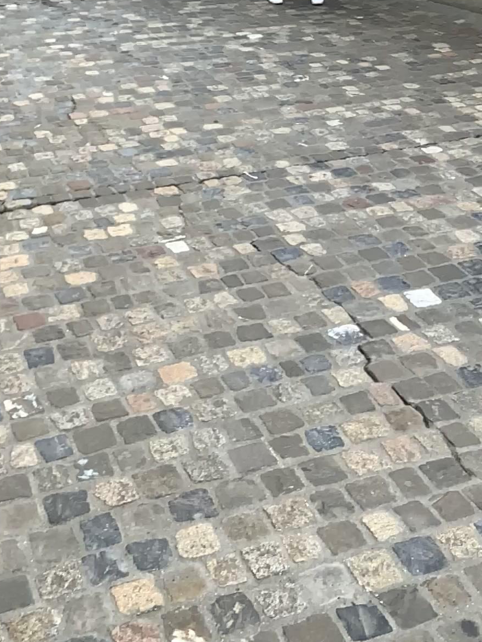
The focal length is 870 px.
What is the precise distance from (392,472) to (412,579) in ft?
1.06

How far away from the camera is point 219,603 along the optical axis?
1.79 meters

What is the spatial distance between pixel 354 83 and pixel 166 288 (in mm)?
2521

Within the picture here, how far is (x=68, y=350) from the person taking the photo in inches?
99.1

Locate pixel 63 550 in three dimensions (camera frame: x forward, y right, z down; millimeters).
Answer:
(1890, -377, 487)

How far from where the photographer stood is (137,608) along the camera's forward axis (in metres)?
1.77

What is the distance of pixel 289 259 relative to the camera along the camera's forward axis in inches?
118

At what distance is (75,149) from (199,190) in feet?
2.45

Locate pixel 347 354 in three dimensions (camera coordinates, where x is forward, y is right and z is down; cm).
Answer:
(255, 30, 9)

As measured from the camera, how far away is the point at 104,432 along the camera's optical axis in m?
2.22

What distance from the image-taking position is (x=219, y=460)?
2.15 m

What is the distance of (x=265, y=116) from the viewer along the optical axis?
4.31 metres

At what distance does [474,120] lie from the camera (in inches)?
170

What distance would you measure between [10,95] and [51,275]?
2.10 m

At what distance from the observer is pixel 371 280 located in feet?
9.50

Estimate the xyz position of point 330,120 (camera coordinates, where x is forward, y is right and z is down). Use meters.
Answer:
(4.27, 0.44, -0.99)

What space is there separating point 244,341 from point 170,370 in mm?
257
